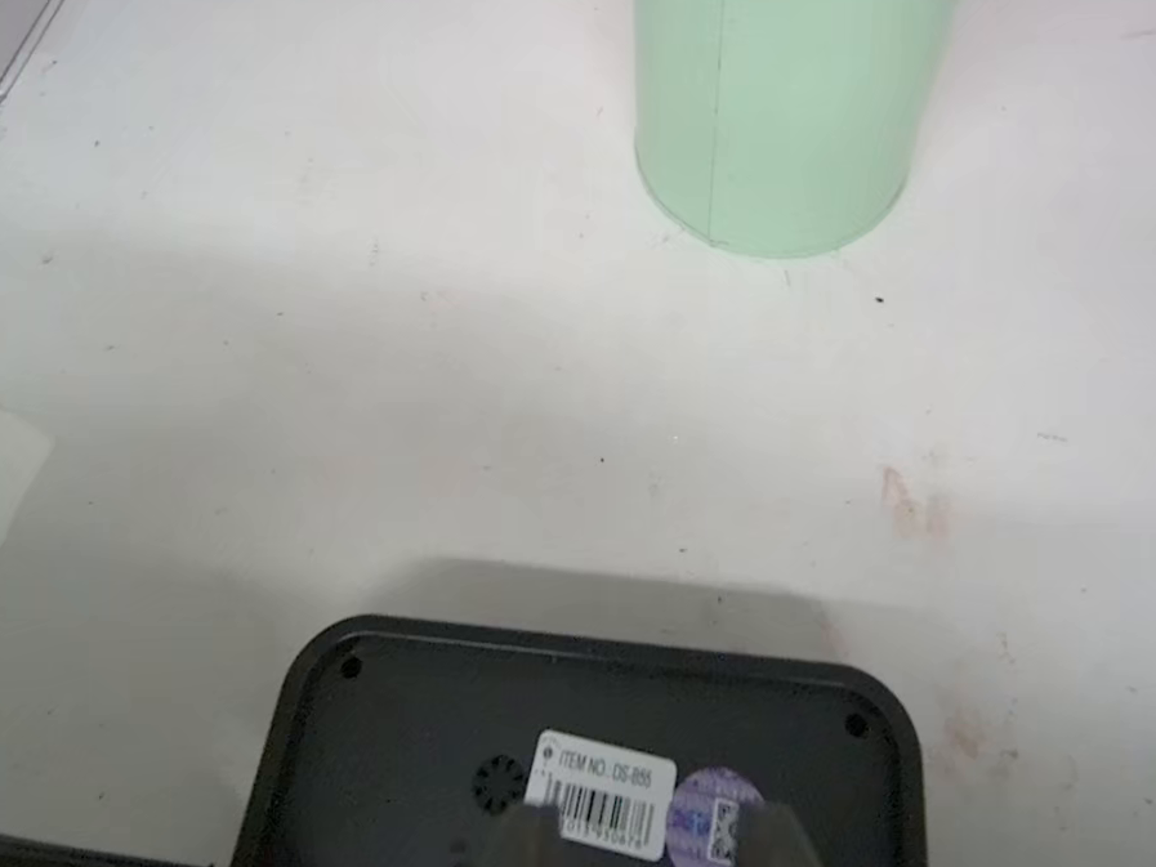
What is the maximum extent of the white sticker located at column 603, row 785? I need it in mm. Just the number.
31
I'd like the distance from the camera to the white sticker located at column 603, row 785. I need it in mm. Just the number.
194
